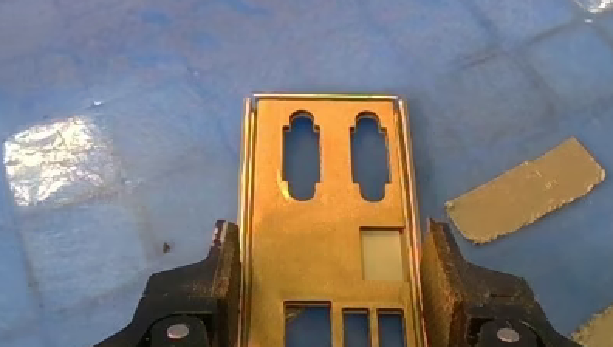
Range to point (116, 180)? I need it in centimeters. 21.2 centimetres
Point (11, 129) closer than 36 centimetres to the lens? yes
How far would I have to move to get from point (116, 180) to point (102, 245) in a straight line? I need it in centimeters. 2.4 centimetres
